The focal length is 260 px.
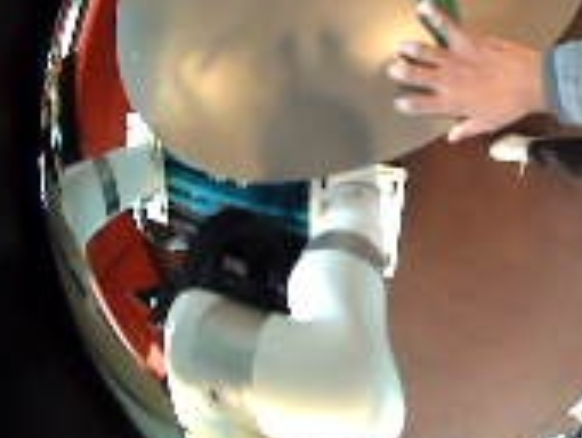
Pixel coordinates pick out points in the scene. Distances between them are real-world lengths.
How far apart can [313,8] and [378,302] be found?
0.311 metres

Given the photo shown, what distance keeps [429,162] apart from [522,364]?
175.7cm

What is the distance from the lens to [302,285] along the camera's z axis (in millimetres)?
249

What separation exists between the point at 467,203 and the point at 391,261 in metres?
0.837

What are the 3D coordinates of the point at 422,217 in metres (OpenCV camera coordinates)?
(0.572, 0.010, 1.125)

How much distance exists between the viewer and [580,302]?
101.1 centimetres

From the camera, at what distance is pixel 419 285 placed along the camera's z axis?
4.248ft

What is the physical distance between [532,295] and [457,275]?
0.543 meters

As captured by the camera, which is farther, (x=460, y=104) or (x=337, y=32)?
(x=337, y=32)

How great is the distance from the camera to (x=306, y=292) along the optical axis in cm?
23.9

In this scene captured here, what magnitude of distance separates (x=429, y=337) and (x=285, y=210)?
142.5 centimetres

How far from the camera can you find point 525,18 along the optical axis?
0.492ft

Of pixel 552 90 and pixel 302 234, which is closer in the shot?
pixel 552 90

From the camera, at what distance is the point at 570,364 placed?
1.316 metres

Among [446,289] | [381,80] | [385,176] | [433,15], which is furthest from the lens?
[446,289]

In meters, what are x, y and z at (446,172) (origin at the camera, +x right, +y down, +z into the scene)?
(0.640, -0.184, 0.993)

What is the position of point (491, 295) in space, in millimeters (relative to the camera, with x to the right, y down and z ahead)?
(989, 512, 1185)

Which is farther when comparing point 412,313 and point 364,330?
point 412,313

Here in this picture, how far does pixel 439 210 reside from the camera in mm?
1078

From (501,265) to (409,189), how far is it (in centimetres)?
66.4

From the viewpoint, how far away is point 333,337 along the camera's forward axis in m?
0.187

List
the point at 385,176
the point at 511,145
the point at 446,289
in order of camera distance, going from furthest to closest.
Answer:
the point at 446,289 → the point at 511,145 → the point at 385,176

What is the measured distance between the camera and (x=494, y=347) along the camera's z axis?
136.7 cm
